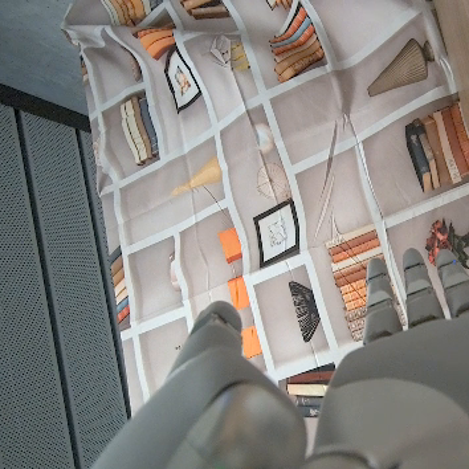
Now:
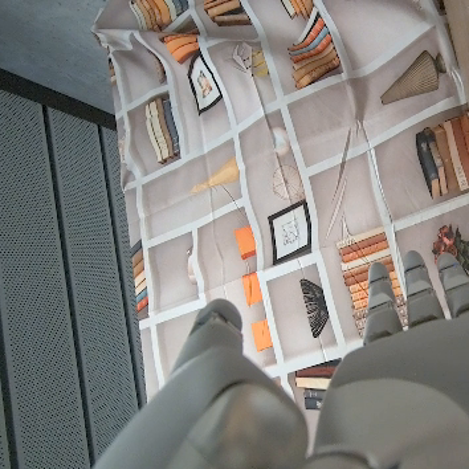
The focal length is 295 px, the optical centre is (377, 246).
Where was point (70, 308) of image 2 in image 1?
[51, 320]
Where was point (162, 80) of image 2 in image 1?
[137, 77]
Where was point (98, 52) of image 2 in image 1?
[71, 51]
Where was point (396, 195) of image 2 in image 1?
[387, 190]
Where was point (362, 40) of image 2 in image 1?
[346, 30]
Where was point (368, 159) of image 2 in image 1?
[356, 154]
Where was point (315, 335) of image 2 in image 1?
[307, 340]
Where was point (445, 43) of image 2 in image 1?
[433, 30]
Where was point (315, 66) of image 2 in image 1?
[298, 59]
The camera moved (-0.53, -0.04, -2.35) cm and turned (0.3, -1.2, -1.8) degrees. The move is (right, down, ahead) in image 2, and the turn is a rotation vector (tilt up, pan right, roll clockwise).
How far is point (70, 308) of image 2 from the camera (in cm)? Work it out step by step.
Same point in image 1: (51, 320)
Lens distortion: small, but non-square pixels can throw off triangulation
Depth ≈ 111.9 cm
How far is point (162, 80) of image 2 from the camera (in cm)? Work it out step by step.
Same point in image 1: (137, 77)
Lens distortion: small, but non-square pixels can throw off triangulation
Depth ≈ 76.1 cm
